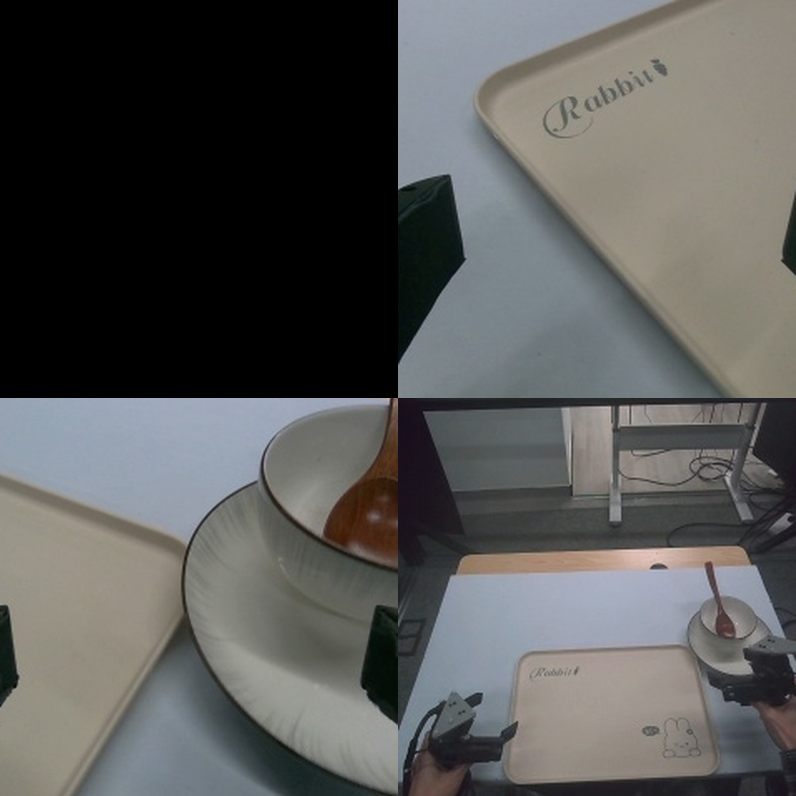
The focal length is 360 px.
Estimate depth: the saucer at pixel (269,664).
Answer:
18.2 centimetres.
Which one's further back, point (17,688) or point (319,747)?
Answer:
Point (17,688).
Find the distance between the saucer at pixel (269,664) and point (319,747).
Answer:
4.6 centimetres.
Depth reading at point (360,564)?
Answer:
13.2 centimetres.
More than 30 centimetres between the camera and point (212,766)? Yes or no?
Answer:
No.
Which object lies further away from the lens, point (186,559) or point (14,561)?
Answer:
Point (14,561).
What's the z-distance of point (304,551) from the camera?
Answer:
14.4 centimetres.
